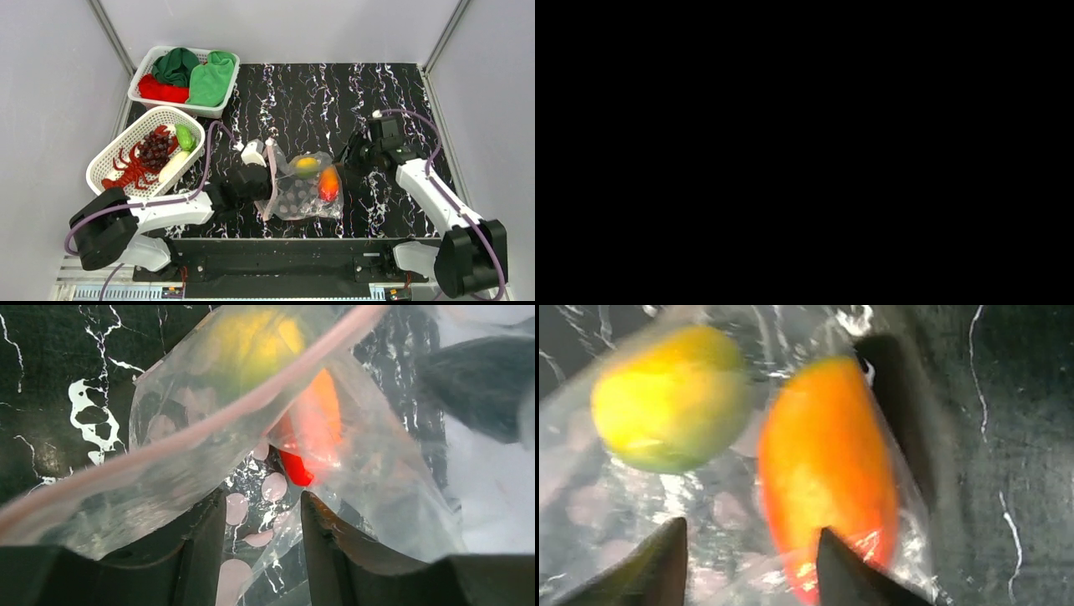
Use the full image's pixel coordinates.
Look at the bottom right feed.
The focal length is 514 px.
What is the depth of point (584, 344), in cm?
31.6
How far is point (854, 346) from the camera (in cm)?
22.4
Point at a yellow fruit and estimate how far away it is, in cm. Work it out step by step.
Position in the image: (670, 399)
Opposite edges: (605, 444), (746, 363)
Span in the image = √((746 - 605)² + (444 - 363)²) = 163 px
True span ≈ 7.2 cm
Distance from the camera = focal length × true span / span in the image = 514 × 7.2 / 163 = 22.7 cm
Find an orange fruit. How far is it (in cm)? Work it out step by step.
Position in the image: (827, 477)
Opposite edges: (761, 496), (893, 463)
Span in the image = √((893 - 761)² + (496 - 463)²) = 136 px
True span ≈ 5.7 cm
Distance from the camera = focal length × true span / span in the image = 514 × 5.7 / 136 = 21.5 cm
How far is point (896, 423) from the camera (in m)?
0.227
